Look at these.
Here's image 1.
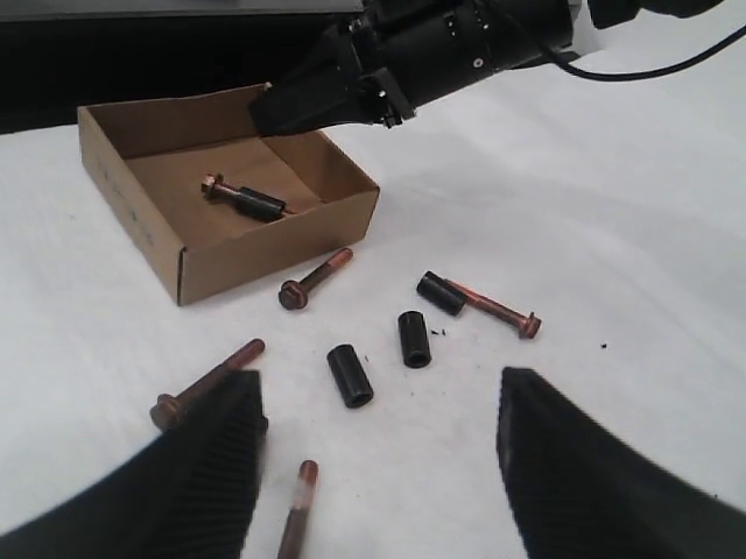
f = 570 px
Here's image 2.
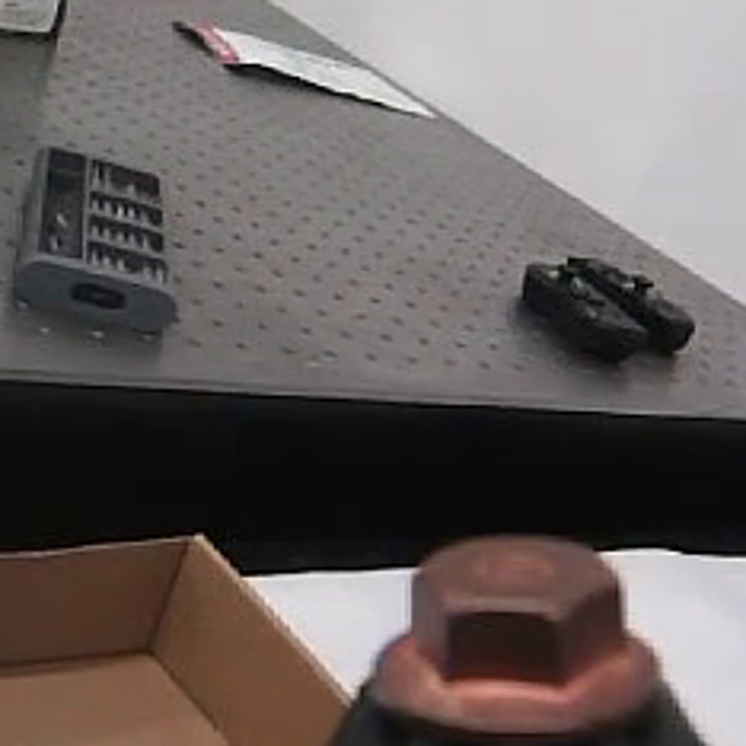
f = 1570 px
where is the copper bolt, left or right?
right
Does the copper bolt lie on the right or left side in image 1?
left
